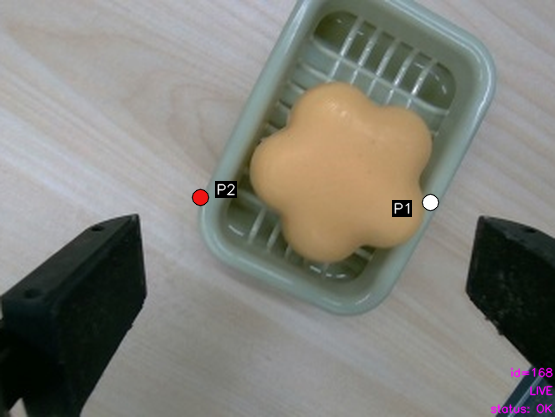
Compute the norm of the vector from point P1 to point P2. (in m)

roughly 0.102 m

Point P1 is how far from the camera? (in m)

roughly 0.150 m

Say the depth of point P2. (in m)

roughly 0.179 m

